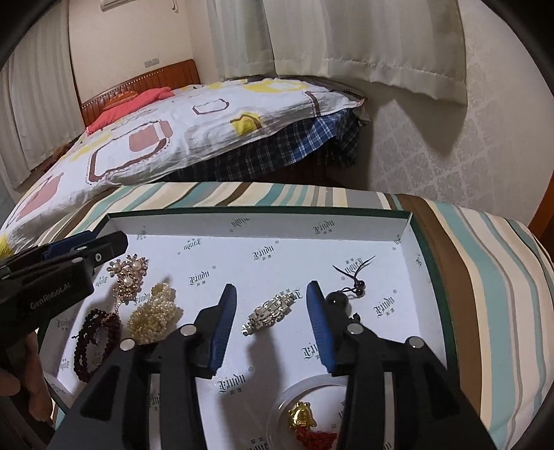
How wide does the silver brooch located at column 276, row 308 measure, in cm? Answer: 1.6 centimeters
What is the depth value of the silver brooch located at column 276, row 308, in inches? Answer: 5.6 inches
